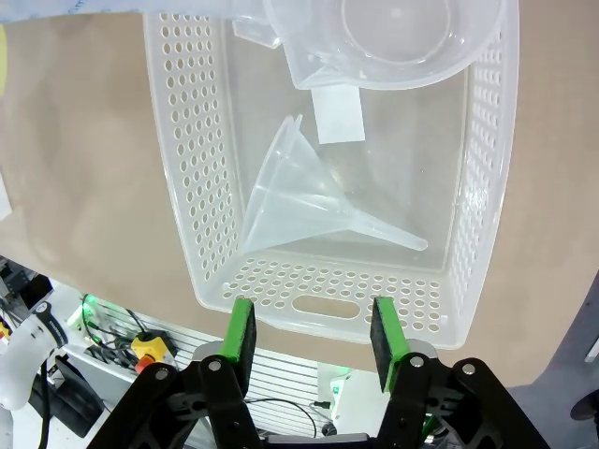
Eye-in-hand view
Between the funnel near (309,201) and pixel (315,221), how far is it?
1.9 cm
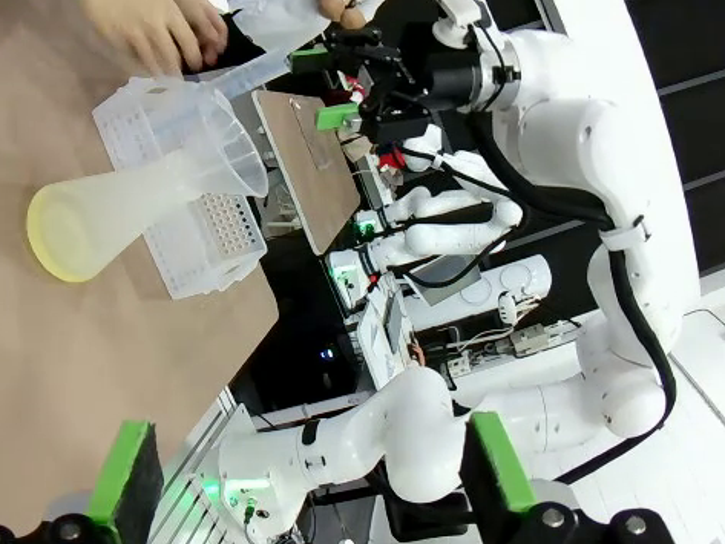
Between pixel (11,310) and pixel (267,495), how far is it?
56.2 cm
